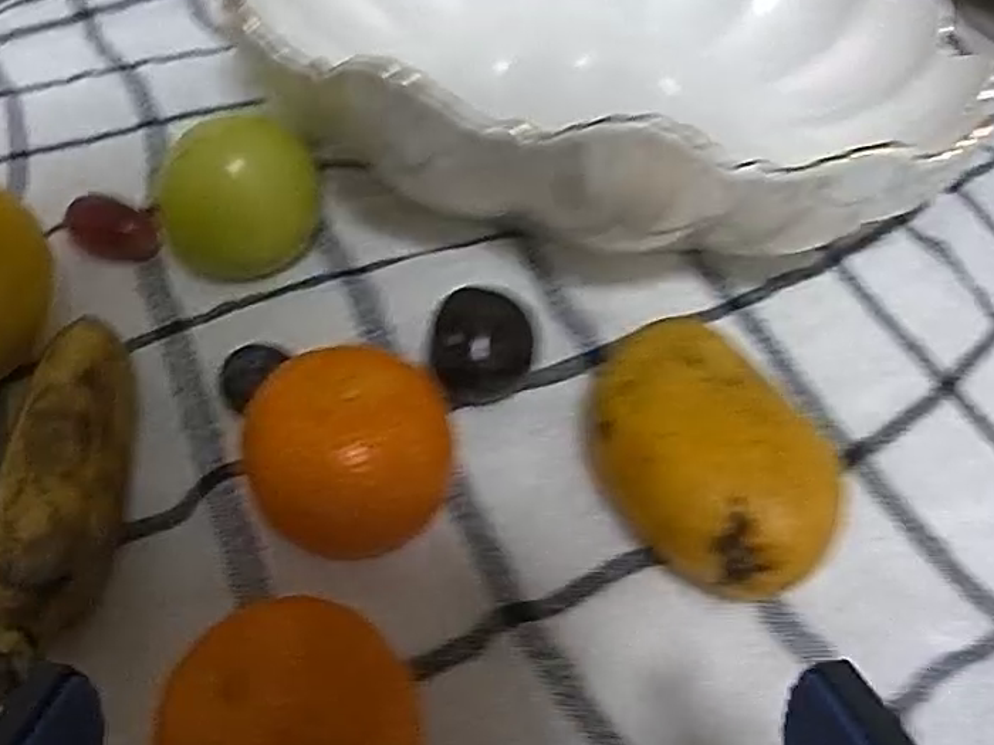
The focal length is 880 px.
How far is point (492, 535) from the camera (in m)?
0.195
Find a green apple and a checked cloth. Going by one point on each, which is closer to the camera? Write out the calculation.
Green apple: pixel (239, 196), depth: about 22.8 cm
Checked cloth: pixel (927, 522), depth: about 20.0 cm
Comparison: 20.0 < 22.8
Answer: checked cloth
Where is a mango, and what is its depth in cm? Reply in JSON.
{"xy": [714, 454], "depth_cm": 17.0}
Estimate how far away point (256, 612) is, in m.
0.144
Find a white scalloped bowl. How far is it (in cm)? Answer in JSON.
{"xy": [800, 182], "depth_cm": 19.4}
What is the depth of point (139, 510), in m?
0.195
